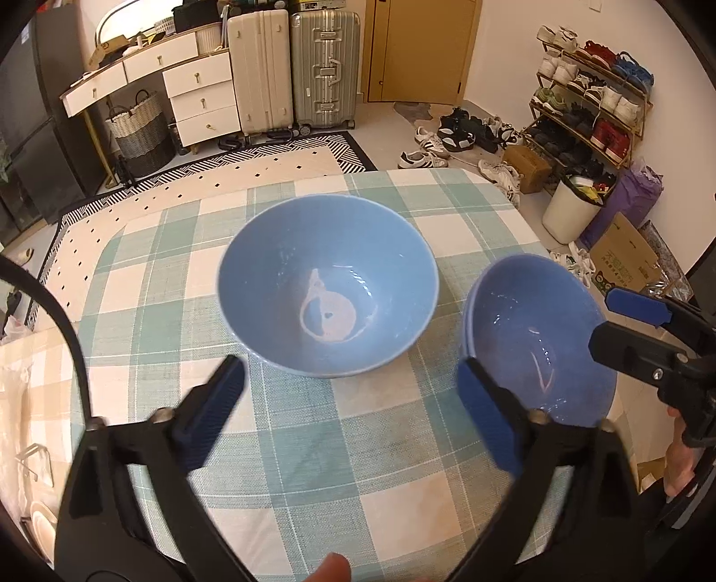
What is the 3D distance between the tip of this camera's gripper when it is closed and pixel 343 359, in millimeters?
156

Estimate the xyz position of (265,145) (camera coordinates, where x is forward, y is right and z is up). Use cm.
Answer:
(159.9, -55.5, 87.9)

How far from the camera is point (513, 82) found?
5.213ft

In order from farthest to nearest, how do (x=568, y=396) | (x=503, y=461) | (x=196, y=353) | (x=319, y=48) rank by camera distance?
(x=319, y=48)
(x=196, y=353)
(x=568, y=396)
(x=503, y=461)

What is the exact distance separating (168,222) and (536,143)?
219.0 centimetres

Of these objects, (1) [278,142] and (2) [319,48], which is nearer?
(2) [319,48]

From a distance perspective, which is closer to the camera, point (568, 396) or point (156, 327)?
point (568, 396)

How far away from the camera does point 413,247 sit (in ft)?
0.916

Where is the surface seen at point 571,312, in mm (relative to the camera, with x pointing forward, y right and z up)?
(255, 274, -42)

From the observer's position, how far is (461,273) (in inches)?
15.00

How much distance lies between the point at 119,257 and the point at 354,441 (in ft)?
1.614

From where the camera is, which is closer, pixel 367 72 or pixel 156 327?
pixel 156 327

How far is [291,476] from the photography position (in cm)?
22.0

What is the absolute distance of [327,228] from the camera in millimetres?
322

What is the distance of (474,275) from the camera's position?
14.97 inches

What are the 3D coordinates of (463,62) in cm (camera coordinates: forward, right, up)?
(189.0, 112.3, 213.6)

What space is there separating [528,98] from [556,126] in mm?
435

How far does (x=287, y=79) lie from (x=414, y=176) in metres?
1.399

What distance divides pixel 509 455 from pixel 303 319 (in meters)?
0.273

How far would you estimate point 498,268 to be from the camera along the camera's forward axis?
26.2 cm

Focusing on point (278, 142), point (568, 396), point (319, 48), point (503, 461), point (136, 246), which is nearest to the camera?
point (503, 461)

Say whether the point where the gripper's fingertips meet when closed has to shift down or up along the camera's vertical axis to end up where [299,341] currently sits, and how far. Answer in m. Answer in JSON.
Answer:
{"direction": "down", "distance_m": 0.034}

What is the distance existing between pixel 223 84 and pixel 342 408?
1785 mm

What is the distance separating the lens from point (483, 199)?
1.625ft

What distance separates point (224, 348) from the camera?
299mm

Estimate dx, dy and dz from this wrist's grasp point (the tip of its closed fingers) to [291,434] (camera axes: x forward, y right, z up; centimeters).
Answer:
(11.7, -6.0, -12.6)

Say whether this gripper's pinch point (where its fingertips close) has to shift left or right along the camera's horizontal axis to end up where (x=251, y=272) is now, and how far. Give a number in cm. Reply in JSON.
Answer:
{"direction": "left", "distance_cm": 10.3}
